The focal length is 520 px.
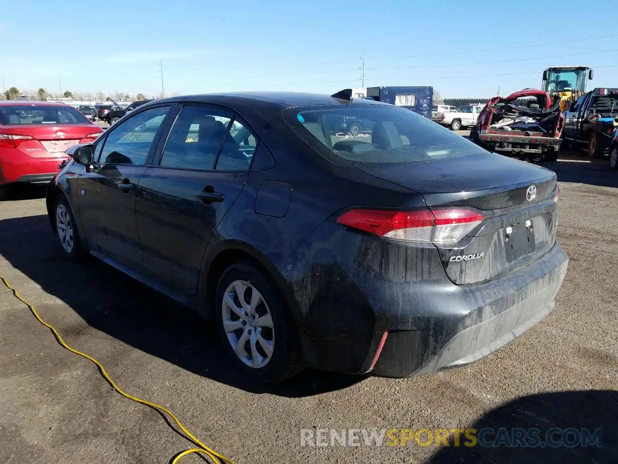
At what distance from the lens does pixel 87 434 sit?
8.65 ft

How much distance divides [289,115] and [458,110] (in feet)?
119

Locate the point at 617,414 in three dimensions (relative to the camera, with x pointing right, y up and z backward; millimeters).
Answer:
(1641, -970, -2752)

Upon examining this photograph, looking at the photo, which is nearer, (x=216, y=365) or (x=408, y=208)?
(x=408, y=208)

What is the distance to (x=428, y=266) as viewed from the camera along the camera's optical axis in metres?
2.41

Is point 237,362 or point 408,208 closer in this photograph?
point 408,208

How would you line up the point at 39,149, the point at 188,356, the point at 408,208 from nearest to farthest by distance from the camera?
the point at 408,208 < the point at 188,356 < the point at 39,149

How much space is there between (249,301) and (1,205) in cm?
691

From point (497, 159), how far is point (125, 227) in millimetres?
2770

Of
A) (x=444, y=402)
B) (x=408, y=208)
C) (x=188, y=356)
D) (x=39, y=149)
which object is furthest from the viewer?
(x=39, y=149)

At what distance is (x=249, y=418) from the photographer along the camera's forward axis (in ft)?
9.07

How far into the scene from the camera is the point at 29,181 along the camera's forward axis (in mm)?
8070

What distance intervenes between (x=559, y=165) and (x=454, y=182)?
1330 centimetres

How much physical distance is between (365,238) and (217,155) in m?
1.32

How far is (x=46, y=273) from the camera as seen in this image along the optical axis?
16.4ft

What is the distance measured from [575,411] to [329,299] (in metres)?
1.50

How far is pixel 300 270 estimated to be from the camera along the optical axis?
262cm

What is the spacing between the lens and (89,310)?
163 inches

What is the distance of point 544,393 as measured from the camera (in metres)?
2.95

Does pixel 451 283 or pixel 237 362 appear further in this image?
pixel 237 362

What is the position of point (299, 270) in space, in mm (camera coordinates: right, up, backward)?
(-48, -196, -2621)

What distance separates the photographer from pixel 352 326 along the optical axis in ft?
8.20

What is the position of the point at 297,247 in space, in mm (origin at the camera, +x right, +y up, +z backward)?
(-58, -78, -2635)
